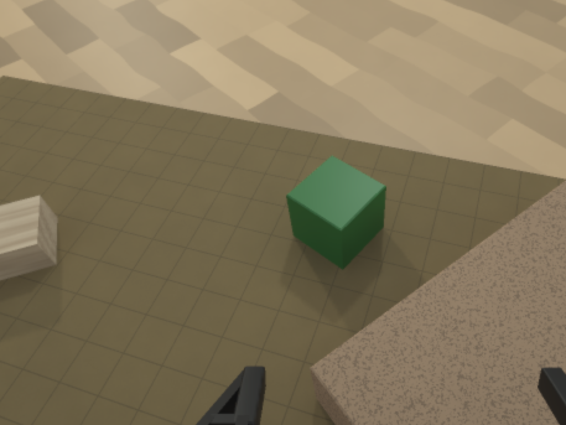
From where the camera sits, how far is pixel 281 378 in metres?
0.220

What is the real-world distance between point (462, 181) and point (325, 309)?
4.48 inches

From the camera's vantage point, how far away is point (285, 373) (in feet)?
0.725

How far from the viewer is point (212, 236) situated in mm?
276

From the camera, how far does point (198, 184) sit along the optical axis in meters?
0.302

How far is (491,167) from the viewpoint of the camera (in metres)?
0.282

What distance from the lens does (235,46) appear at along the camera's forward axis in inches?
15.42

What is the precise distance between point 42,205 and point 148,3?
24.7cm

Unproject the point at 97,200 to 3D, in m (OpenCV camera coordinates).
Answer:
(-0.110, -0.007, 0.304)

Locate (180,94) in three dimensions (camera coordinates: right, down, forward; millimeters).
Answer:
(-73, -84, 360)

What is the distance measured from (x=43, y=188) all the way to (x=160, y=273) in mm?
107

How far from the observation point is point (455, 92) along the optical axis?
0.328m

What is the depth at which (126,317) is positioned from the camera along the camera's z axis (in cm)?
25.0

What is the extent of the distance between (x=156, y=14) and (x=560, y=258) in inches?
14.91
